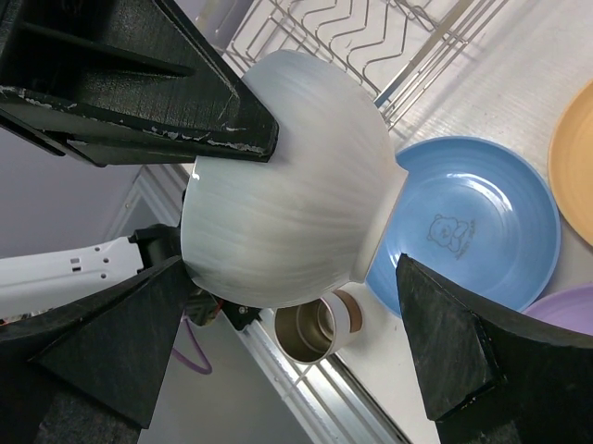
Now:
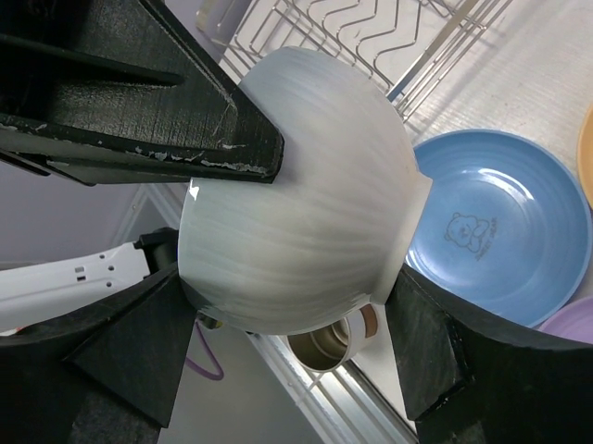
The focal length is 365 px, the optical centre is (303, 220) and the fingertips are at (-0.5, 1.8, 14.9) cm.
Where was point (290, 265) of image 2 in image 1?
[281, 236]
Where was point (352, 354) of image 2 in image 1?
[336, 349]
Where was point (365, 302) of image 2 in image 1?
[346, 281]
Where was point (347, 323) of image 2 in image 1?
[333, 317]
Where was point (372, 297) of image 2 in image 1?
[351, 274]
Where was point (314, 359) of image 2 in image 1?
[300, 352]
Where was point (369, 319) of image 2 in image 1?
[353, 314]
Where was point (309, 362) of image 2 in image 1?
[295, 354]
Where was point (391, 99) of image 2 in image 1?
[378, 105]
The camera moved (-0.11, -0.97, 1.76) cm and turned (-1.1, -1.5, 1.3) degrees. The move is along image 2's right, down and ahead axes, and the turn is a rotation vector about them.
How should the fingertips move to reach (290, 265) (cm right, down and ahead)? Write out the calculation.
Match in image 1: (281, 236)
Lens distortion: small
With the camera's turn undone = (281, 236) rotated by (1.1, 1.5, -1.3) degrees = (291, 229)
Parallax in y = 229 - 265 = -36 px
Pixels from centre = 229 - 220 = 9 px
Depth = (focal length * move down - pixels from centre * move ahead) / parallax = (365 * (-0.97) - 9 * 1.76) / (-36) = (-354.05 - 15.84) / (-36) = -369.89 / (-36) = 10.3 cm
Right of the camera = (x - centre x) * depth / focal length = (290 - 303) * 10.3 / 365 = -0.4 cm
Down from the camera = (y - centre y) * depth / focal length = (265 - 220) * 10.3 / 365 = 1.3 cm
From the fingertips = (right, down, depth) - fingertips = (-0.4, 1.3, 10.3) - (-0.5, 1.8, 14.9) = (0.1, -0.5, -4.6) cm
If I closed now, would that point be between the fingertips? no
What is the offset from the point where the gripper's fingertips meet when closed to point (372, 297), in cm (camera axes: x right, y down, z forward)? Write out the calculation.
Match in image 1: (351, 274)
Lens distortion: small
With the camera's turn undone = (351, 274) rotated by (1.1, 1.5, -1.3) degrees = (362, 266)
Parallax in y = 266 - 297 = -31 px
Pixels from centre = 266 - 220 = 46 px
Depth = (focal length * move down - pixels from centre * move ahead) / parallax = (365 * (-0.97) - 46 * 1.76) / (-31) = (-354.05 - 80.96) / (-31) = -435.01 / (-31) = 14.0 cm
Right of the camera = (x - centre x) * depth / focal length = (372 - 303) * 14.0 / 365 = 2.6 cm
Down from the camera = (y - centre y) * depth / focal length = (297 - 220) * 14.0 / 365 = 3.0 cm
From the fingertips = (right, down, depth) - fingertips = (2.6, 3.0, 14.0) - (-0.5, 1.8, 14.9) = (3.1, 1.2, -0.9) cm
If I closed now, would that point be between the fingertips? maybe
